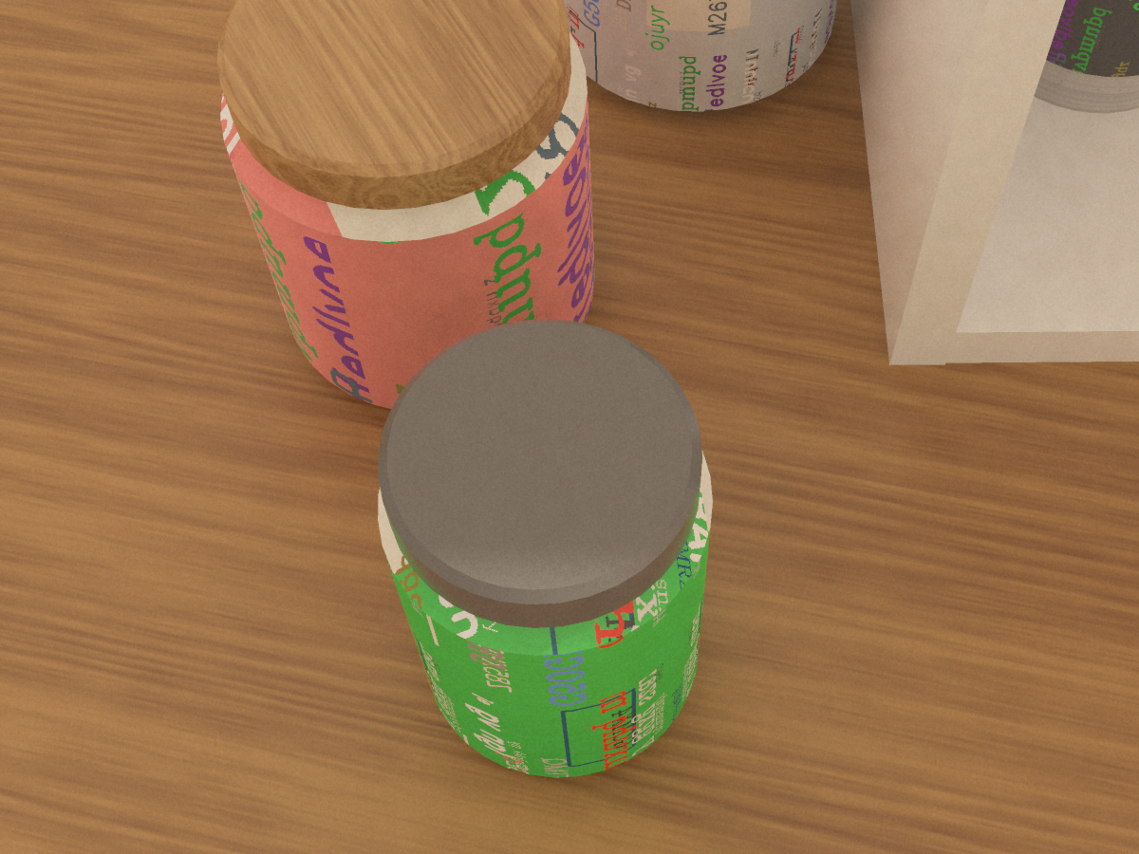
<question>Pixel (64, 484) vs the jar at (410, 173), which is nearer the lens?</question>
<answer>the jar at (410, 173)</answer>
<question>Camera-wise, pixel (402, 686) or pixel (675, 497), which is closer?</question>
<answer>pixel (675, 497)</answer>
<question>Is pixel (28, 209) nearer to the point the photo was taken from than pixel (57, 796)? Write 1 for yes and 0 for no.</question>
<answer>0</answer>
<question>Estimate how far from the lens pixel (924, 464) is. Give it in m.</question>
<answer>~0.397 m</answer>
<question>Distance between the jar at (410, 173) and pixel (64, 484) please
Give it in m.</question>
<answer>~0.146 m</answer>
